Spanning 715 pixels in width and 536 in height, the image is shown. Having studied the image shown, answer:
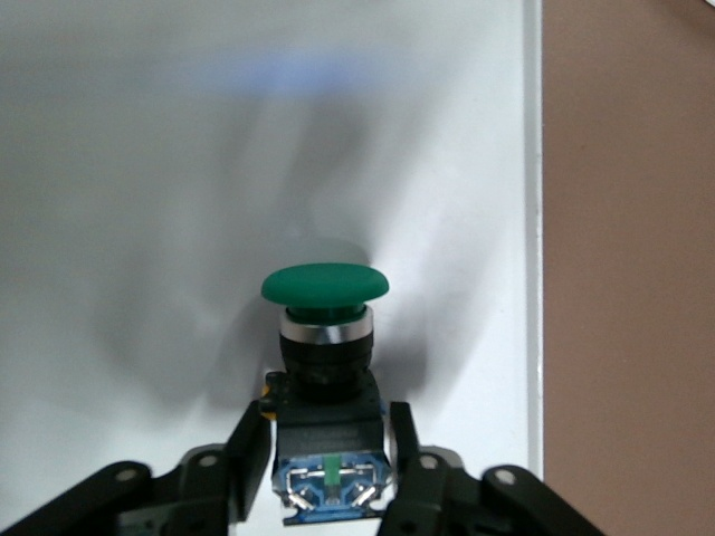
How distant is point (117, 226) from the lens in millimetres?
142

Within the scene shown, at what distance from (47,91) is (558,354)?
0.861 feet

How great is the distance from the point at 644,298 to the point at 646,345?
0.029 meters

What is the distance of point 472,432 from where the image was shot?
17.1 cm

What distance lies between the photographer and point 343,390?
12.9 centimetres

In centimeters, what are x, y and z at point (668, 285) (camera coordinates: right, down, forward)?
(17.9, 0.9, 24.9)

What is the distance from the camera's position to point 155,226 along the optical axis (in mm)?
144

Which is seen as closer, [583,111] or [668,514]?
[583,111]

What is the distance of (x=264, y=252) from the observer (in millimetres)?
150

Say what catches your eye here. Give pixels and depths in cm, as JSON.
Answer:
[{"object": "button", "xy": [324, 286], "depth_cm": 12.3}, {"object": "white drawer floor", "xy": [168, 168], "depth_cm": 14.2}]

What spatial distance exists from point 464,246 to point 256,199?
0.250 feet

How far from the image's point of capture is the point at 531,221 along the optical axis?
0.233 meters

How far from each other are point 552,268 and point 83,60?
0.231 metres

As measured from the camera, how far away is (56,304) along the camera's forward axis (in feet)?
0.469

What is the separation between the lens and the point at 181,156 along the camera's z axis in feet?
0.465

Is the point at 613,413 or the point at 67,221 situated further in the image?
the point at 613,413

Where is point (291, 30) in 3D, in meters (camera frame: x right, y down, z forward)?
(-0.023, -0.079, 0.141)

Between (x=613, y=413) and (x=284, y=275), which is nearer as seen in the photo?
(x=284, y=275)
